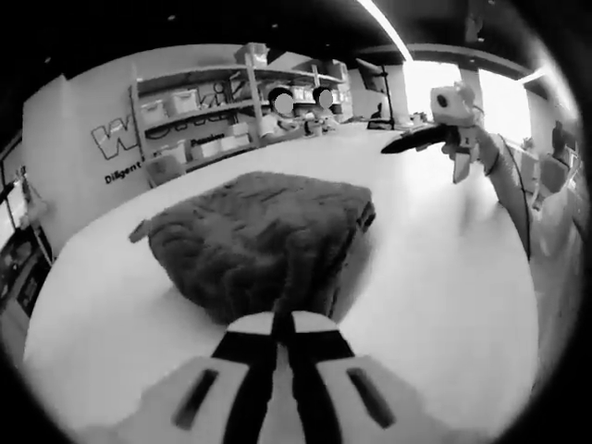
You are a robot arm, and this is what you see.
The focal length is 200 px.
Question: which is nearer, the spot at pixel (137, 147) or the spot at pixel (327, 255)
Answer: the spot at pixel (327, 255)

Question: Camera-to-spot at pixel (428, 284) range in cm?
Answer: 13.0 cm

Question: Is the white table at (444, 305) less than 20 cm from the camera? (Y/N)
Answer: Y

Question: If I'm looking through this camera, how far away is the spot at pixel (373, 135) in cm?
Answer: 110.6 cm

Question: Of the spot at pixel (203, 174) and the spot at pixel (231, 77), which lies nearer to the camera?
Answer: the spot at pixel (203, 174)

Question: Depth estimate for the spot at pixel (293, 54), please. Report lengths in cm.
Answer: 320.1 cm

